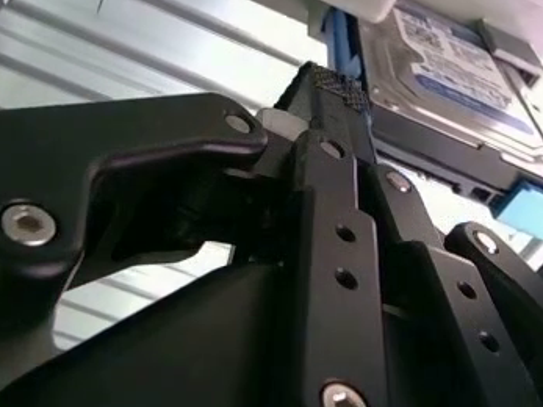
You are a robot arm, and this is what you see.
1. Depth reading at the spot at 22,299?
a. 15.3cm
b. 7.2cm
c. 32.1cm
b.
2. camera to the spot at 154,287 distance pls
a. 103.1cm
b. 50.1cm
b.
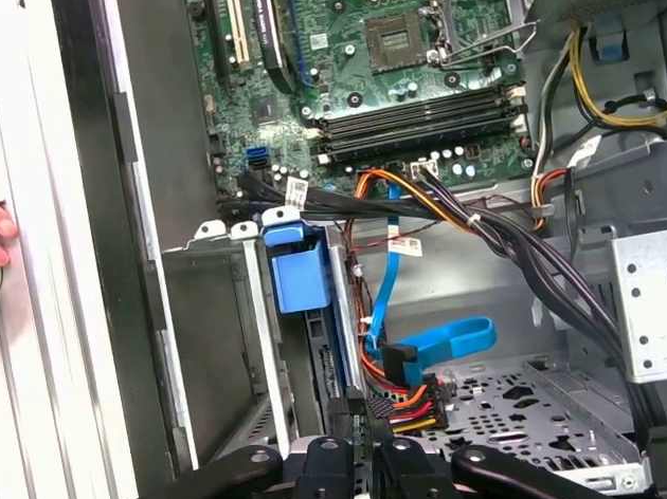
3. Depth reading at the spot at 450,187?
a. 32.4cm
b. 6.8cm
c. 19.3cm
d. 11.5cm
a.
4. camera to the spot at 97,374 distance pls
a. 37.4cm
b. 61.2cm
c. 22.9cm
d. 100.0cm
a.
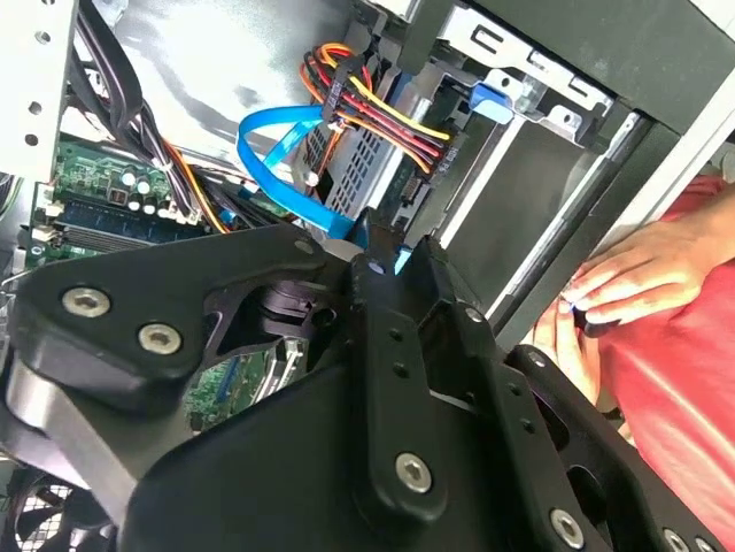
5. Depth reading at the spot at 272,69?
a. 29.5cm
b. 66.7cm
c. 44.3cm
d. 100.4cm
a.
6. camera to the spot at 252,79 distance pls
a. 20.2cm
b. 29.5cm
b.
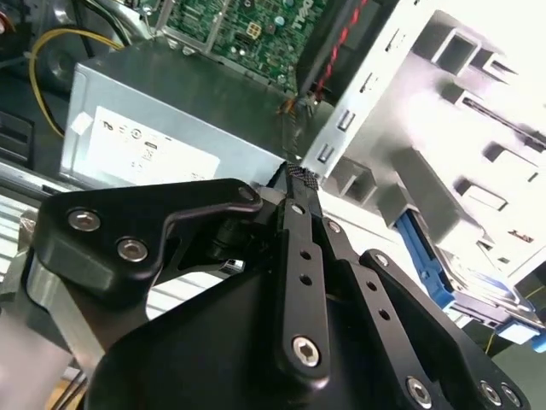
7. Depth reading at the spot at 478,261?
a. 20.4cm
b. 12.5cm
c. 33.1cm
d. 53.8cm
c.
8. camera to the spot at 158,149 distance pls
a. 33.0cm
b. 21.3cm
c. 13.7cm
b.
